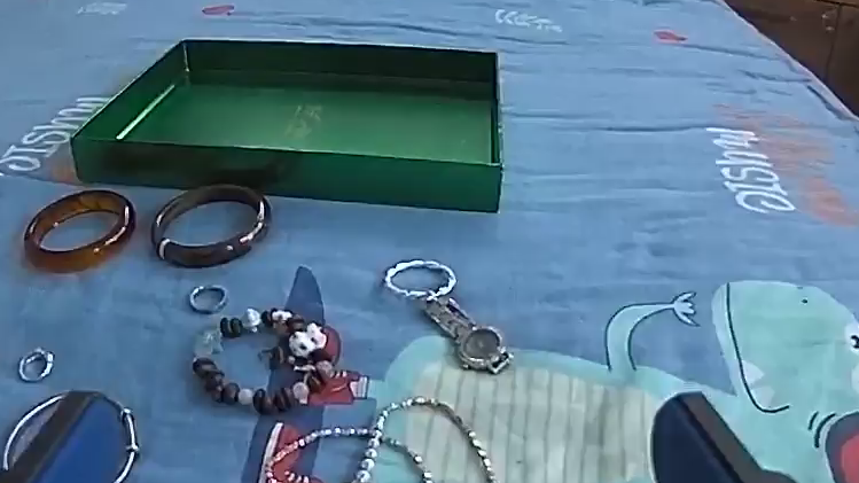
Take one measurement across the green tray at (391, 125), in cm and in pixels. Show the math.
True span ≈ 31.3 cm
Edge pixels: (106, 104), (500, 132)
Apparent span = √((500 − 106)² + (132 − 104)²) = 395 px
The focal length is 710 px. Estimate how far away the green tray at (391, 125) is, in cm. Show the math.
Distance from the camera = focal length × true span ÷ apparent span = 710 × 31.3 ÷ 395 = 56.3 cm
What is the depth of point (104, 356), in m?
0.338
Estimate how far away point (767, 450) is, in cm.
27.8
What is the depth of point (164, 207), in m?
0.452
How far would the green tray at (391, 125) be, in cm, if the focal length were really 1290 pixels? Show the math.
Distance from the camera = focal length × true span ÷ apparent span = 1290 × 31.3 ÷ 395 = 102.2 cm
